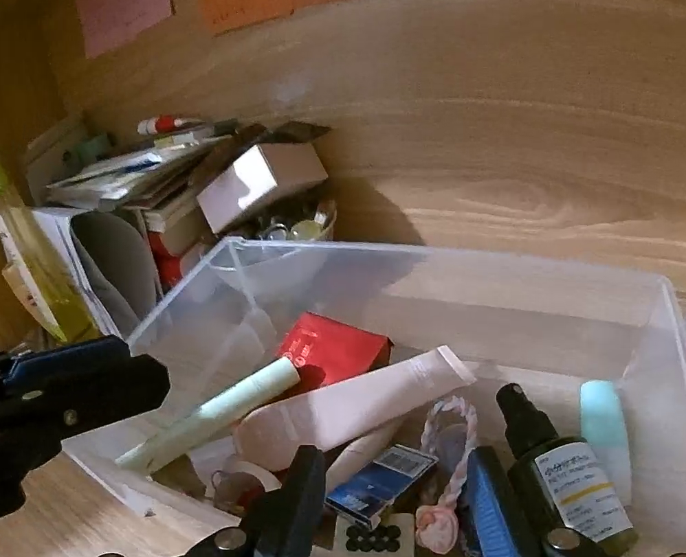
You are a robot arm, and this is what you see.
what depth is the spot at pixel <195, 397> at
a) 51 centimeters b) 111 centimeters c) 24 centimeters

c)

Let me check the distance from the spot at pixel <348, 553> to the spot at pixel <135, 325>.
a) 80 centimeters b) 25 centimeters c) 14 centimeters d) 45 centimeters

b)

Where along the depth axis is the spot at pixel <145, 345>, counting from the camera?
a) 14 centimeters b) 21 centimeters

b)

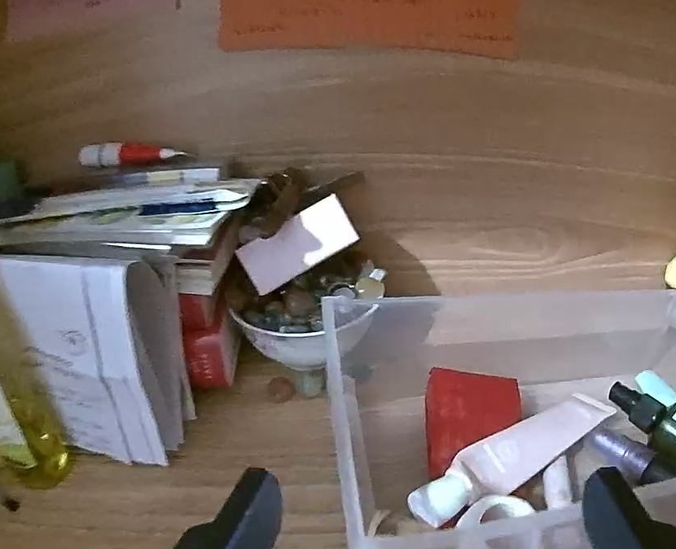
what depth is the spot at pixel <36, 138> at
a) 16 centimeters b) 34 centimeters

b)

Let me check the distance from the spot at pixel <36, 138> to the spot at pixel <476, 291>.
a) 94 centimeters b) 25 centimeters c) 39 centimeters d) 61 centimeters

c)

Where along the depth axis is the spot at pixel <476, 291>, counting from the camera?
a) 41 centimeters b) 24 centimeters

a)

